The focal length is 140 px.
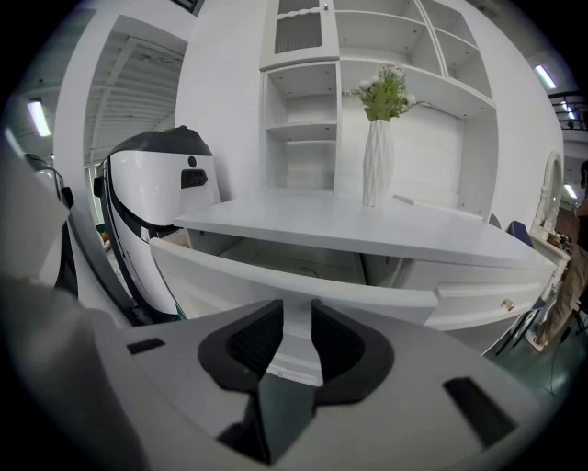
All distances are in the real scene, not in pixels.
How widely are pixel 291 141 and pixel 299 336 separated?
747mm

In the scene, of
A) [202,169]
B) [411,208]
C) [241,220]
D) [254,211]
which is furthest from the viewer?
[202,169]

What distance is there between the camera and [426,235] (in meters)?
0.147

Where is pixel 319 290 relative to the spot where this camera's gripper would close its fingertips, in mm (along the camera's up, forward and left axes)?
(9, 1, -25)

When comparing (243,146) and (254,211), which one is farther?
(243,146)

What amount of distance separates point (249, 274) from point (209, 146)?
1.069m

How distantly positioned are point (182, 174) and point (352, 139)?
0.769 metres

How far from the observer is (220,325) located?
0.064 m

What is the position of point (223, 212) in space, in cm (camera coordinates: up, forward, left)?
(4.2, 24.2, 13.8)

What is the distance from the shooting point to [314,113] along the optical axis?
0.556 meters

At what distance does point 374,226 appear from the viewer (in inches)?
6.94

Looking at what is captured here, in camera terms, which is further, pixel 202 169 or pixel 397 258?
pixel 202 169

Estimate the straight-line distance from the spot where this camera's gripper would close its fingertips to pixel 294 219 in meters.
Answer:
0.120

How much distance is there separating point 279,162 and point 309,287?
2.019ft

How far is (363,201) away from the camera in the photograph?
322 mm

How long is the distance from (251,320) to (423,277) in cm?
18.5

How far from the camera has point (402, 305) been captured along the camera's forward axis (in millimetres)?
92

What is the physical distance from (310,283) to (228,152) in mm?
965

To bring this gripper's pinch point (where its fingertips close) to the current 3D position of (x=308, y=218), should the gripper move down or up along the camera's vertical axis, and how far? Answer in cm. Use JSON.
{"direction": "up", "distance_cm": 7.8}

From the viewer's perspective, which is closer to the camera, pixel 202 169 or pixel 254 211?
pixel 254 211

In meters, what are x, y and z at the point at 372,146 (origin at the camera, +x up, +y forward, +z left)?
(0.197, 0.258, -0.167)

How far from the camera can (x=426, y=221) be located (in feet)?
0.703

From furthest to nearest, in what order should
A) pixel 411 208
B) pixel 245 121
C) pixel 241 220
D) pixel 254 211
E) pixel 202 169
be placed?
pixel 245 121, pixel 202 169, pixel 411 208, pixel 254 211, pixel 241 220

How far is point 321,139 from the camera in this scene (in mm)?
572

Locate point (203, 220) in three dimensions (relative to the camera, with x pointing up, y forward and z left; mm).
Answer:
(24, 203, 154)

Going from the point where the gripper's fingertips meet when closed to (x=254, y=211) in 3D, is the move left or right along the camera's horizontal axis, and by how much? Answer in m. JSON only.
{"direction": "left", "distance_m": 0.071}

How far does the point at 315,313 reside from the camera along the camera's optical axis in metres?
0.096
